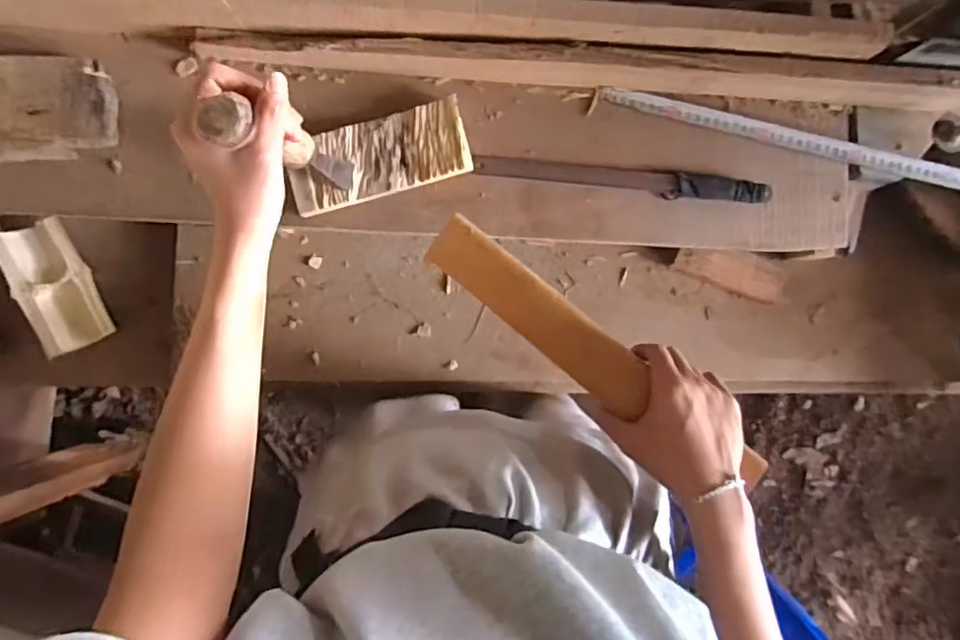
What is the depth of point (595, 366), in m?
0.448
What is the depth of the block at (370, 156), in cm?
57.0
